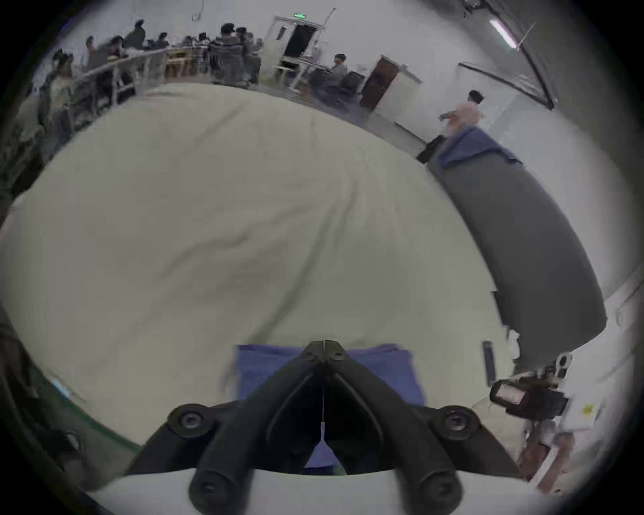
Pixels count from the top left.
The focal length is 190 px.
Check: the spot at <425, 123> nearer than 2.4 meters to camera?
no
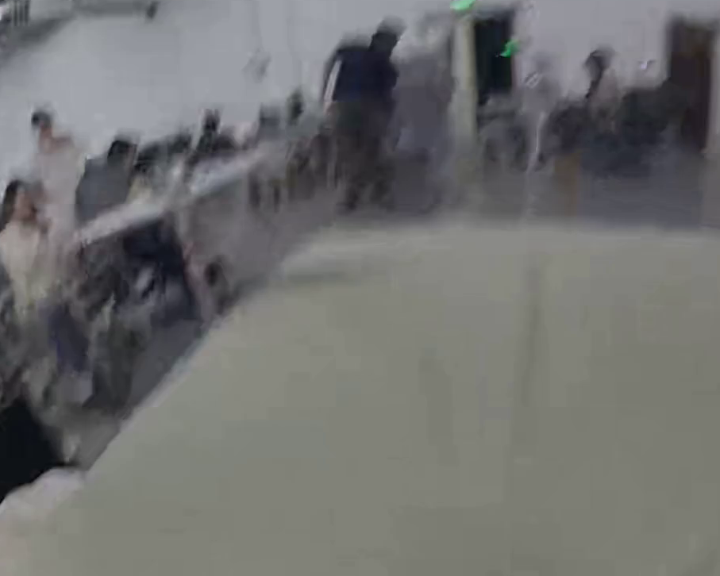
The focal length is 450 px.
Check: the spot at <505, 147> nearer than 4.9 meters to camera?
yes
